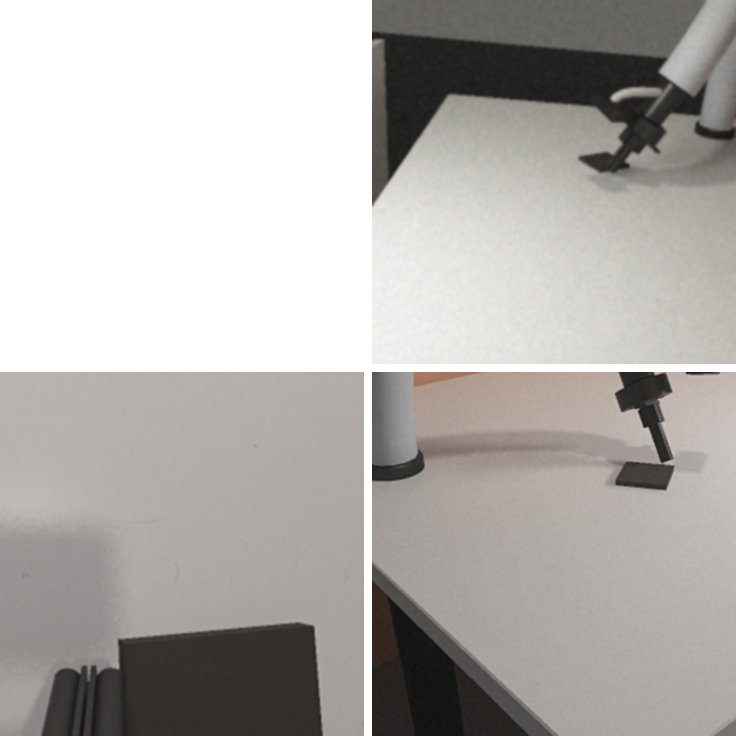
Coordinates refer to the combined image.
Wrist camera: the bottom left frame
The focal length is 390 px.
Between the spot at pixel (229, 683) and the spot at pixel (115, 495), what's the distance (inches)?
~2.8 in
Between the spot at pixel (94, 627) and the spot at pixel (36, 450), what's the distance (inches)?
~2.3 in
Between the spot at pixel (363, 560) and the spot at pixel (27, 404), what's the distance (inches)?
~5.4 in
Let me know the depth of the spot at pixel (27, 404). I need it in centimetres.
~11.3 cm
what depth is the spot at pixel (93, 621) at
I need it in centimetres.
~12.1 cm
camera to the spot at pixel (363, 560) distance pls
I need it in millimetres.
~165 mm
